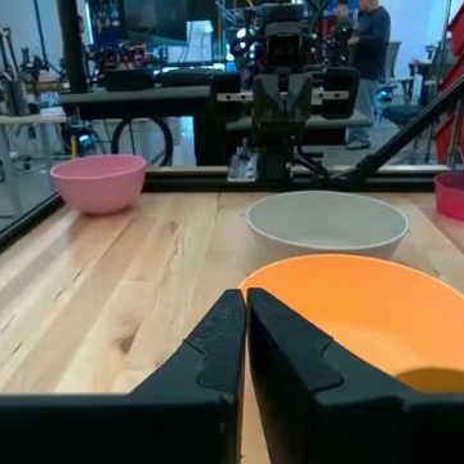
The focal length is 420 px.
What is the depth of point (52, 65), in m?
4.441
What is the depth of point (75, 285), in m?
0.470
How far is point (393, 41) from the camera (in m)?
4.020
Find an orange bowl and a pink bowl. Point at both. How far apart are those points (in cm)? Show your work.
Orange bowl: pixel (389, 311), depth ≈ 34.7 cm
Pink bowl: pixel (99, 181), depth ≈ 61.5 cm
Offset in the image plane ≈ 34.3 cm
Depth offset = 61.5 - 34.7 = 26.8 cm
Straight-line distance = sqrt(offset in the image plane^2 + depth offset^2) = sqrt(34.3^2 + 26.8^2) = 43.5 cm
